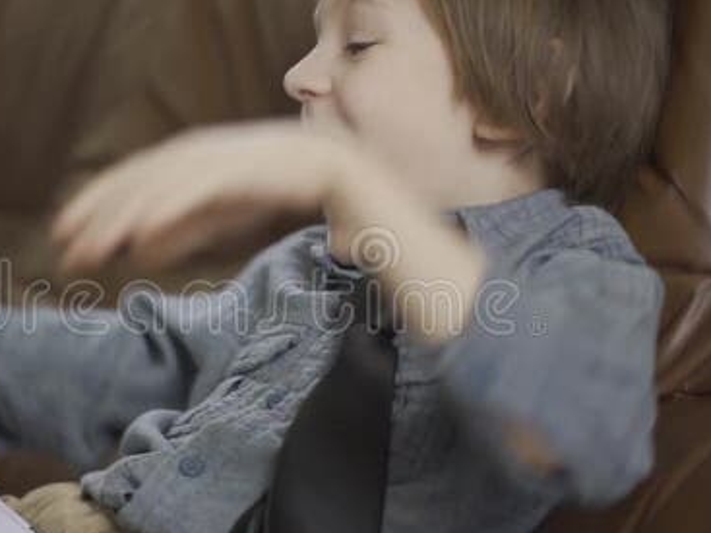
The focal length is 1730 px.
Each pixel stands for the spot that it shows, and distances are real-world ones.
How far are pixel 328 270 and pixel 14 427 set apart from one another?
34 centimetres

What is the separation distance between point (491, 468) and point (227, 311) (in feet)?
1.09

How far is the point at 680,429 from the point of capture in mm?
1153

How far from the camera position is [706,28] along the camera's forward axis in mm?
1238

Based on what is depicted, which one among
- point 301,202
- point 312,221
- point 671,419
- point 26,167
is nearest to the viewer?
point 301,202

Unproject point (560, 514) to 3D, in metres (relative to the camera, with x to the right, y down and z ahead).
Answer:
(0.13, 0.16, 1.13)

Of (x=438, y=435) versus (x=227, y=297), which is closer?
(x=438, y=435)

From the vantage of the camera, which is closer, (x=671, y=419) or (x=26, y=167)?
(x=671, y=419)

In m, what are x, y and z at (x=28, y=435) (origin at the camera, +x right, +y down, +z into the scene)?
(-0.27, 0.14, 1.41)

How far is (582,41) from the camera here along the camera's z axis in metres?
1.18

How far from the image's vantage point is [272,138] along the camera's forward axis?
94 cm

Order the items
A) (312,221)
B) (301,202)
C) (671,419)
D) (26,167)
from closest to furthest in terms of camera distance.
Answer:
(301,202) → (671,419) → (312,221) → (26,167)

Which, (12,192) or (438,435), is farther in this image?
(12,192)

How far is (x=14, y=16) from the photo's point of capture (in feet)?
6.69

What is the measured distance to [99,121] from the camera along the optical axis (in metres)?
1.87

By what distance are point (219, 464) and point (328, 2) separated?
1.10 feet

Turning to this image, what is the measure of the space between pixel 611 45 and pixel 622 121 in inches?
2.1

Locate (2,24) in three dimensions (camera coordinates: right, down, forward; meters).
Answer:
(-0.42, -0.29, 2.04)

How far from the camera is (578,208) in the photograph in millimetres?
1140

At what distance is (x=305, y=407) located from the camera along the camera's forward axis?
3.57 ft

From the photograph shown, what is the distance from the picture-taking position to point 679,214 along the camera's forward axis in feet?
4.00

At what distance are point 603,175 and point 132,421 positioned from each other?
0.41 m

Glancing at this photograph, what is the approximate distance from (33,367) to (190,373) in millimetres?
131
